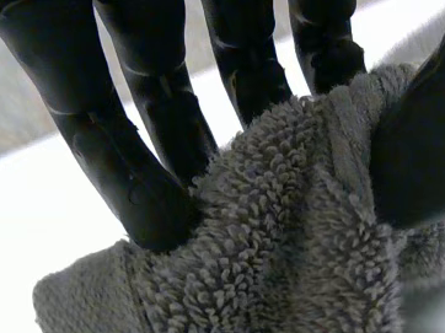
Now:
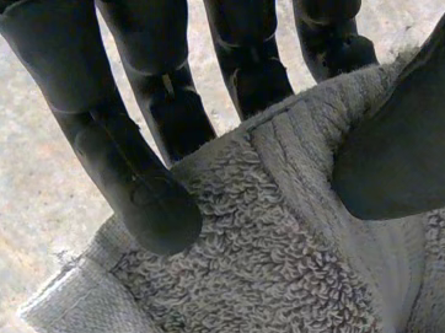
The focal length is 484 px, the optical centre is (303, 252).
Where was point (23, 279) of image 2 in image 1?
out of view
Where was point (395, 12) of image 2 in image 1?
out of view
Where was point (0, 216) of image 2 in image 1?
out of view
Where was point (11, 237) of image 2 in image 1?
out of view
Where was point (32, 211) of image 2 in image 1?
out of view
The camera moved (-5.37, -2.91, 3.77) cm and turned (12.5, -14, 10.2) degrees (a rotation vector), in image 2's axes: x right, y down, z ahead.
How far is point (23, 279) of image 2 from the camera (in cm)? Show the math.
Match in image 1: out of view, so can't triangulate
Estimated depth: about 60.5 cm
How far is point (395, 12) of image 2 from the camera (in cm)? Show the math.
Match in image 1: out of view, so can't triangulate
Estimated depth: about 66.7 cm
